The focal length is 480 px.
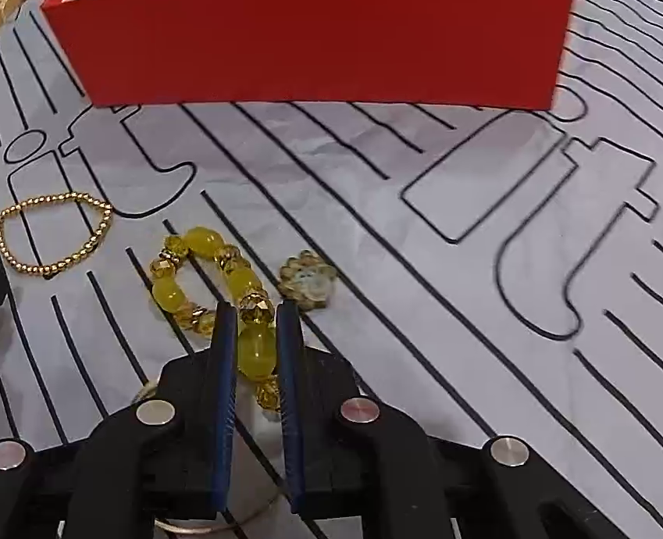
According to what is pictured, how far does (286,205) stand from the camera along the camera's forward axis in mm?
177

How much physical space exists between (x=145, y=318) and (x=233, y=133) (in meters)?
0.088

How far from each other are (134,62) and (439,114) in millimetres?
137

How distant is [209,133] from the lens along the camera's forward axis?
0.199m

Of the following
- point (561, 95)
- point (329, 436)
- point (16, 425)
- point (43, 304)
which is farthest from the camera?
point (561, 95)

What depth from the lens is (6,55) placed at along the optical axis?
264 millimetres

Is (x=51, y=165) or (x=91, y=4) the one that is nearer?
(x=91, y=4)

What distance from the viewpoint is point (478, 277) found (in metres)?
0.156

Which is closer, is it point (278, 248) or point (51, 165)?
point (278, 248)

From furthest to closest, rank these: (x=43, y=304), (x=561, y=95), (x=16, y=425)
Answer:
(x=561, y=95) > (x=43, y=304) > (x=16, y=425)

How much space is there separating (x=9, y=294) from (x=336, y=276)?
13.3 cm

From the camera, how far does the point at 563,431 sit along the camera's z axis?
128mm

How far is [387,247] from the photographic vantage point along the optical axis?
16.5 centimetres

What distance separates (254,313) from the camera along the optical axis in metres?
0.153

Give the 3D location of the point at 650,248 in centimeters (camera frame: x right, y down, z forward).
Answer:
(11.9, -0.3, 15.1)

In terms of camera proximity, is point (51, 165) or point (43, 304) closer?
point (43, 304)

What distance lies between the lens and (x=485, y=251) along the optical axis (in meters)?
0.160

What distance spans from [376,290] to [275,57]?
102 mm

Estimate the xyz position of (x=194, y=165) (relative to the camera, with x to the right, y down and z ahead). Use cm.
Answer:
(-5.7, -4.3, 19.1)

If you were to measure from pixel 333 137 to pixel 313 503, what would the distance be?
152mm

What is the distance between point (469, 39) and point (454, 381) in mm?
121

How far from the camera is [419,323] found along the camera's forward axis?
5.95 inches

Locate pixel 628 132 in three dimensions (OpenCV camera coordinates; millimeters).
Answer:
(132, -53, 176)
